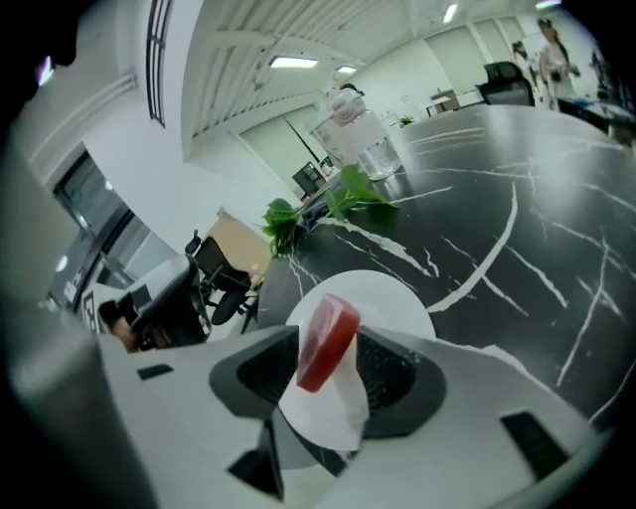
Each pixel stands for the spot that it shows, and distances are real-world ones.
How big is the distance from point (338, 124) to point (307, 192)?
10.591ft

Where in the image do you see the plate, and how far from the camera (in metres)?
(374, 291), 0.128 metres

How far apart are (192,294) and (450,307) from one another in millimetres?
246

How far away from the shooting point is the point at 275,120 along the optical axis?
117.20 inches

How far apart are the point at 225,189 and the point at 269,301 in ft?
9.534

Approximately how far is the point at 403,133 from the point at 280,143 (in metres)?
3.734

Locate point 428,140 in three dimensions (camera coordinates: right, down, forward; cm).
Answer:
(25.6, -26.9, 26.2)

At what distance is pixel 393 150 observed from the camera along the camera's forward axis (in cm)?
24.0

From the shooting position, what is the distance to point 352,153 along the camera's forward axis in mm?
256

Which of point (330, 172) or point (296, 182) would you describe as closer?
point (296, 182)

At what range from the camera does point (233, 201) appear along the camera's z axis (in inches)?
95.10

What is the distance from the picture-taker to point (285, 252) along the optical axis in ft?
1.165

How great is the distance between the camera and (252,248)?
2.421 meters

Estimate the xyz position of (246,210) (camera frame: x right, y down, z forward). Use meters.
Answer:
(-1.402, -0.811, 2.596)

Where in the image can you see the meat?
(325,342)

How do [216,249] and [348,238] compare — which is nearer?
[348,238]

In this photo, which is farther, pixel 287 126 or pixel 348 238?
pixel 287 126

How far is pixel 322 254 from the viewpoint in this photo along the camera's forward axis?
241 millimetres

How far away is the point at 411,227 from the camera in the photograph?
155mm
